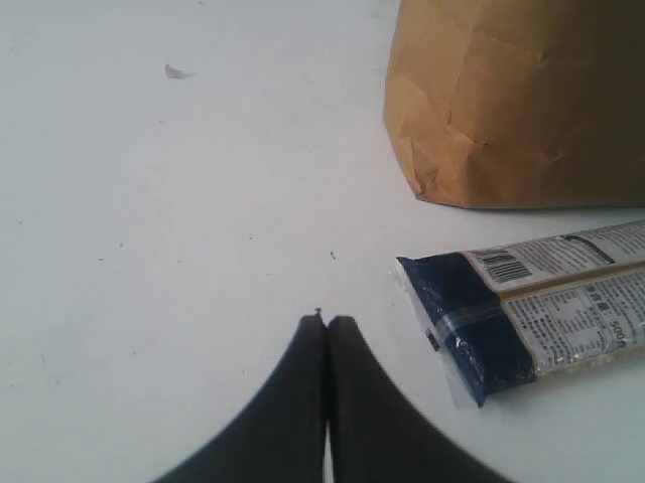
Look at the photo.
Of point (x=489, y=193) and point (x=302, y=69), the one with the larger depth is point (x=302, y=69).
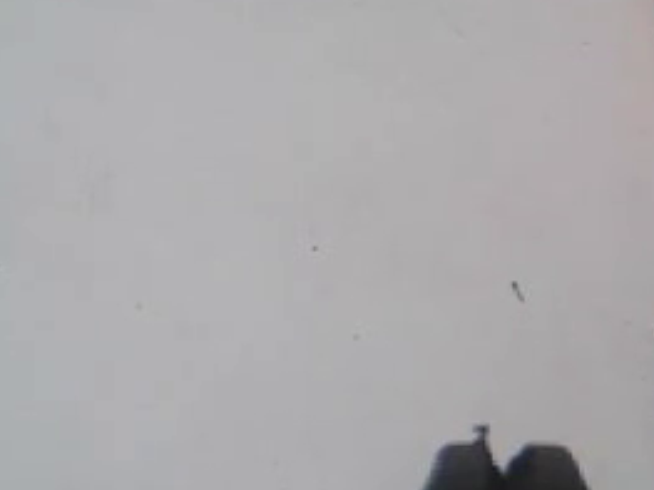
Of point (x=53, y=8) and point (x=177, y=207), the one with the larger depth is point (x=53, y=8).
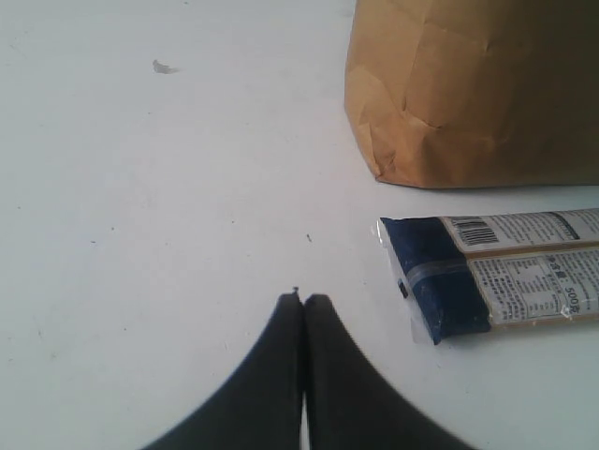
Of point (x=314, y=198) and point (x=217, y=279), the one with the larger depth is point (x=314, y=198).
